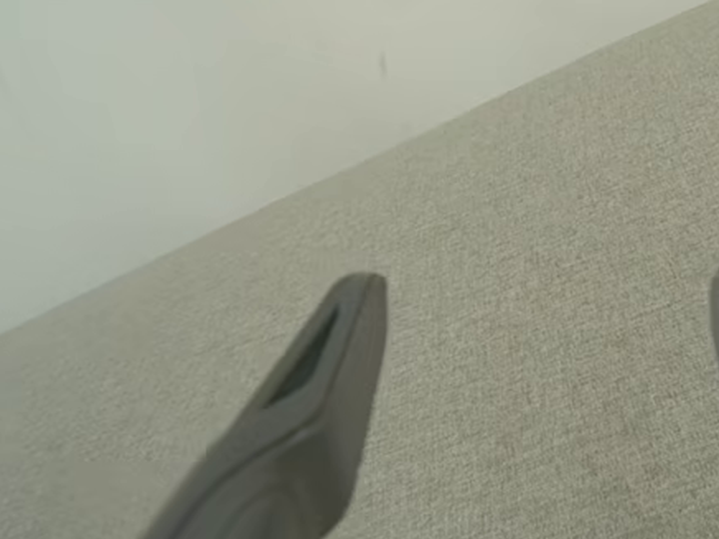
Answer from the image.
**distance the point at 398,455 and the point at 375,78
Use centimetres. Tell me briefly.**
Around 46.0 centimetres.

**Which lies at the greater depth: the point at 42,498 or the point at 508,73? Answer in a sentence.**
The point at 508,73 is more distant.

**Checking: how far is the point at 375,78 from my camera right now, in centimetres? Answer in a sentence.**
The point at 375,78 sits about 67.0 centimetres away.

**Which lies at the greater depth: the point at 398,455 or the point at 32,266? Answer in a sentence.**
The point at 32,266 is the farther one.

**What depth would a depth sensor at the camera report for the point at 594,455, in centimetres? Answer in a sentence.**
It's 21.8 centimetres away.

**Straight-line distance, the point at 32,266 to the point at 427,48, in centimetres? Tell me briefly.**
Straight line: 41.5 centimetres.

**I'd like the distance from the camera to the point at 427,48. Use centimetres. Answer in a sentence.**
That's 65.1 centimetres.

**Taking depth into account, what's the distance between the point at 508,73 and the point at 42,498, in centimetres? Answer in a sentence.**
They're about 44.9 centimetres apart.

